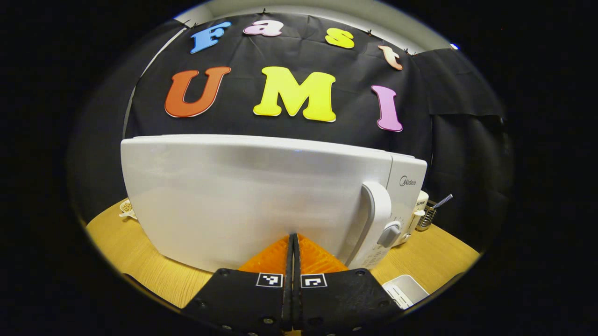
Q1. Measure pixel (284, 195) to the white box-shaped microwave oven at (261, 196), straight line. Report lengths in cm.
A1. 1.8 centimeters

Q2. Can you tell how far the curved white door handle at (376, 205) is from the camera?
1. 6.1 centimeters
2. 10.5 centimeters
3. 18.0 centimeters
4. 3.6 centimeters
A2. 2.

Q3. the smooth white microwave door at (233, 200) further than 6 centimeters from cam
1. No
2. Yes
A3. 2.

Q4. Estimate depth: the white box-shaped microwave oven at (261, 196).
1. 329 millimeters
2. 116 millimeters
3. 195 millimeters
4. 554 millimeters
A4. 2.

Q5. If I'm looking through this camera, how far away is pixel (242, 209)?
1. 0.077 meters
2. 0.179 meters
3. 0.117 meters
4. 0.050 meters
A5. 3.

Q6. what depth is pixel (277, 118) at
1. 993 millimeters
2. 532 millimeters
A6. 2.

